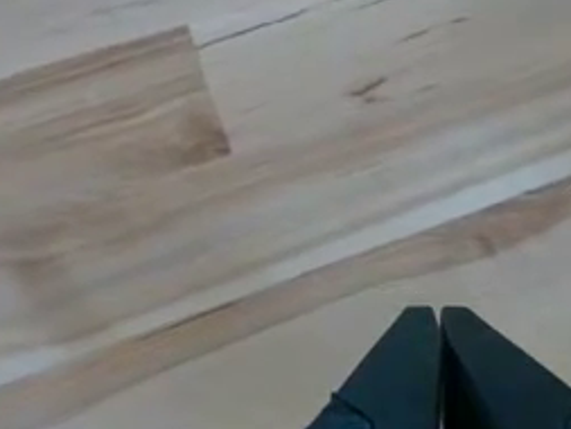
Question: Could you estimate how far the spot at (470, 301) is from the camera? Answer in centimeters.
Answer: Around 23.7 centimeters

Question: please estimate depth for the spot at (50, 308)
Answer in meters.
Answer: Around 0.226 meters

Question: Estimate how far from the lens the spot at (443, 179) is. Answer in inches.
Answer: Around 9.4 inches

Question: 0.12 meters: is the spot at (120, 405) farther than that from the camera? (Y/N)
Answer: Y

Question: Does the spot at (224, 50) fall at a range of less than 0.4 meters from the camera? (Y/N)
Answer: Y

